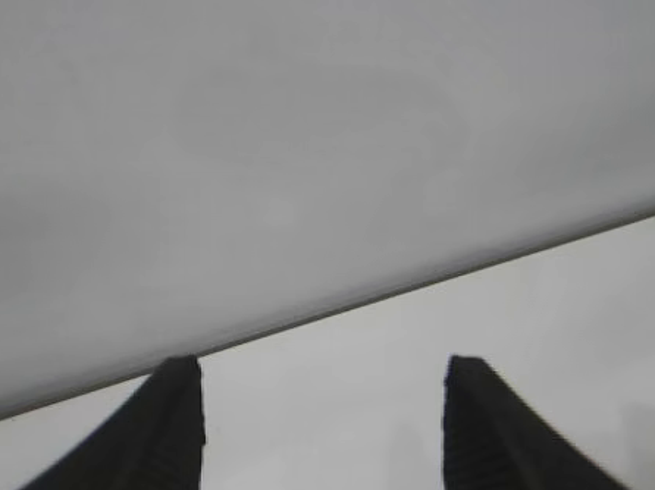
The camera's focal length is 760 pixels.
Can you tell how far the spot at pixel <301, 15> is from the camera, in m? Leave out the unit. 0.253
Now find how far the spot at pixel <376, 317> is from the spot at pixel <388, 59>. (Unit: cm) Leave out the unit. 14.1
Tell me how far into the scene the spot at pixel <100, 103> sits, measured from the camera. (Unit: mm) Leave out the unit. 248
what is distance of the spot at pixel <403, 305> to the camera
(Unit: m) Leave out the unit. 0.384
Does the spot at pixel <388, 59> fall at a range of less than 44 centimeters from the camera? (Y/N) Y
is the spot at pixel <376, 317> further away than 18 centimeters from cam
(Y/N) Y
